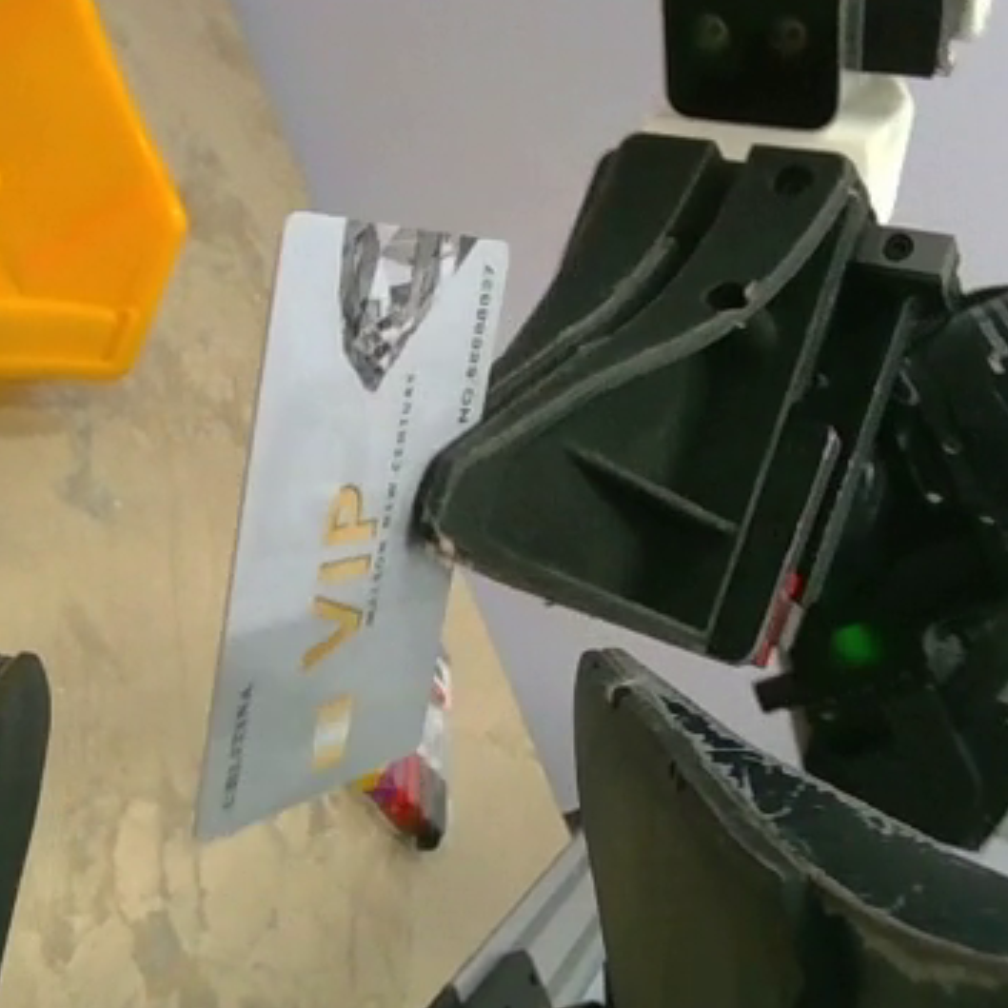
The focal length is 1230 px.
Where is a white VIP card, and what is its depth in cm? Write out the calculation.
Pixel: (389, 289)
Opposite edges: (309, 796), (399, 227)
Size in the image = √((399 - 309)² + (796 - 227)²) = 576 px
Actual size ≈ 8.3 cm
Depth = focal length × actual size / size in the image = 1230 × 8.3 / 576 = 17.7 cm
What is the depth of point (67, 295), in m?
0.459
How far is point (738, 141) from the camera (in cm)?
27.4
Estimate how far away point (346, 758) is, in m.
0.185
